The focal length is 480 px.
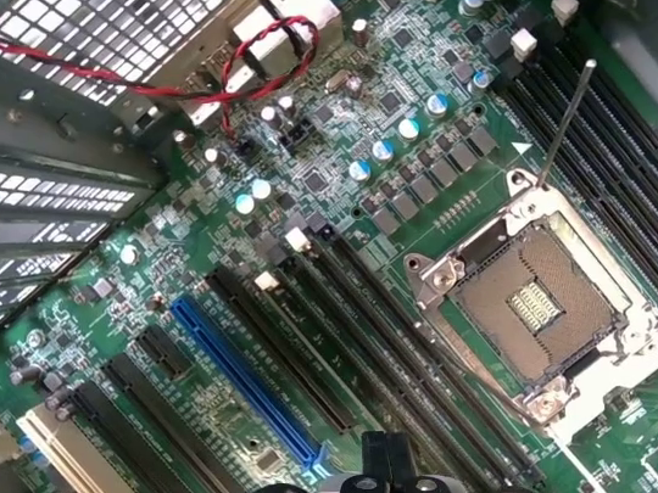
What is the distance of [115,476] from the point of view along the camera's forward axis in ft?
0.71

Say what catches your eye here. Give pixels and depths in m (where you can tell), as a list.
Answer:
- red cable (228,94)
- open processor socket (542,296): 0.202 m
- blue slot rail (250,387): 0.203 m

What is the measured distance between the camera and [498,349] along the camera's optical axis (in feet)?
0.67

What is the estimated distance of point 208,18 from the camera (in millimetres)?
173

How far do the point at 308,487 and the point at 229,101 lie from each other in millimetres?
172

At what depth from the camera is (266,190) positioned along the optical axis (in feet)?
0.66

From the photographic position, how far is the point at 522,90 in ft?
0.65

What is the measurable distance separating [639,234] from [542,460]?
0.11m

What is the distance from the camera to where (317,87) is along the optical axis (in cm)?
20.7

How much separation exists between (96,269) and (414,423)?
0.516ft

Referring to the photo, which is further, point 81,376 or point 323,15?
point 81,376

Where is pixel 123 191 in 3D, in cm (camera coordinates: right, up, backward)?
(-8.0, 2.1, -19.0)

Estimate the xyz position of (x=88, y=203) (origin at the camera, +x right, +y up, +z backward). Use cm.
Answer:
(-8.7, 1.5, -17.7)

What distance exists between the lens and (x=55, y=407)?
208mm

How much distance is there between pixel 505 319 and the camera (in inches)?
7.97

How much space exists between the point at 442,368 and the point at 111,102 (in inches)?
6.50

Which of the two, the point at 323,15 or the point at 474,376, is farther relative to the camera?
the point at 474,376

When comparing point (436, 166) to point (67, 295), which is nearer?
point (436, 166)
